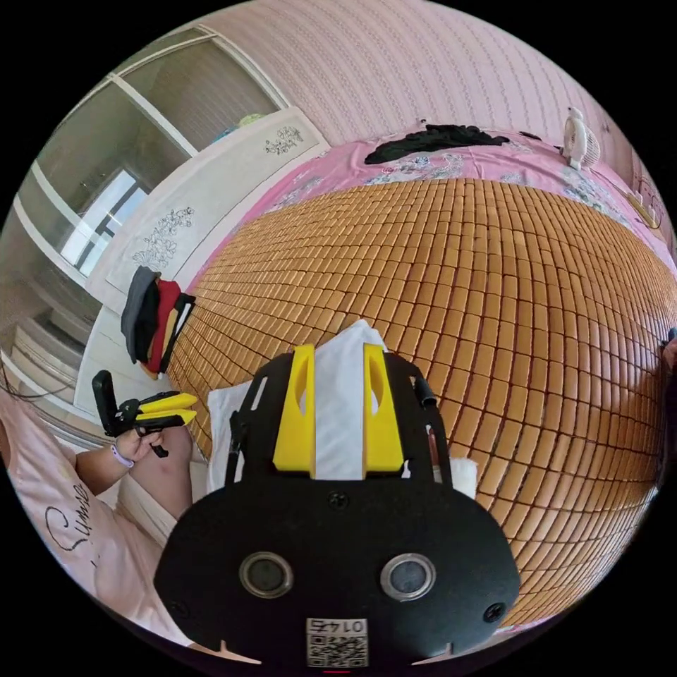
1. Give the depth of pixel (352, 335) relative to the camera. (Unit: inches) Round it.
12 in.
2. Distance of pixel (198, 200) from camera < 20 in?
No.
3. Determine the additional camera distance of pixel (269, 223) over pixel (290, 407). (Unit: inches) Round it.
27 in.
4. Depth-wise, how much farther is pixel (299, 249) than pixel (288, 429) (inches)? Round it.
16 in.
